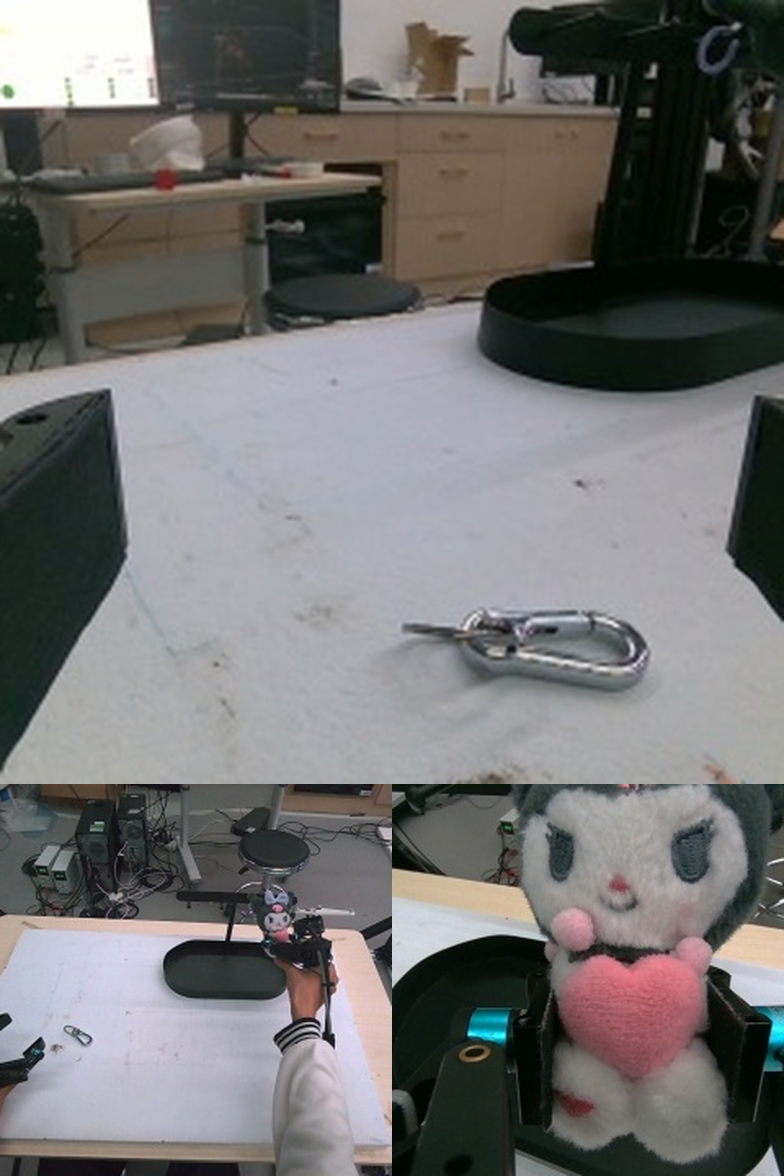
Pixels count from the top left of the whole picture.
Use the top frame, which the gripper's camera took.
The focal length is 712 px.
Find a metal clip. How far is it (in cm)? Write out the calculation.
Location: (554, 642)
Opposite edges: (403, 626), (649, 657)
Size in pixels = √((649 − 403)² + (657 − 626)²) = 248 px
Physical size ≈ 6.5 cm
Depth = focal length × physical size / size in pixels = 712 × 6.5 / 248 = 18.7 cm
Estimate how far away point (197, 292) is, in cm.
203.6
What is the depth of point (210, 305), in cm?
248.9
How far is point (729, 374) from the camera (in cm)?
39.2
